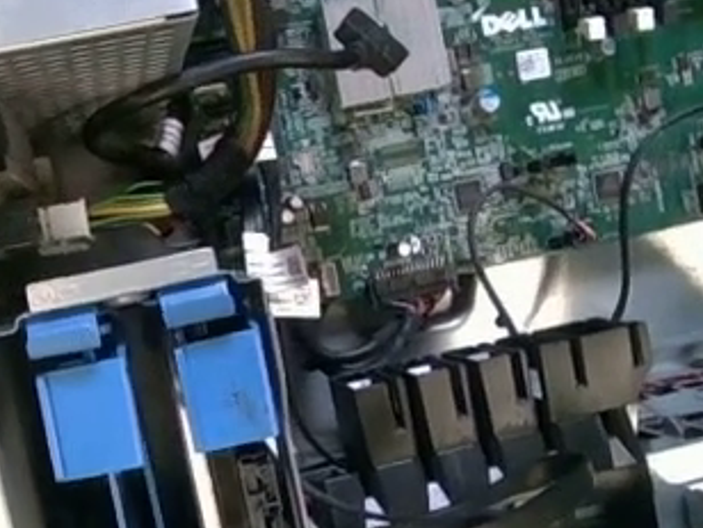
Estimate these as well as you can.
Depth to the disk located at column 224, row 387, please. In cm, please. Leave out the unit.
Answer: 21.0
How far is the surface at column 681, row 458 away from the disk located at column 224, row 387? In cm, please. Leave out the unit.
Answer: 17.1
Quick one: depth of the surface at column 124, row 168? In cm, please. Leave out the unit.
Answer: 33.4
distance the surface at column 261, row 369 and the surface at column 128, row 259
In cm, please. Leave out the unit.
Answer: 9.7
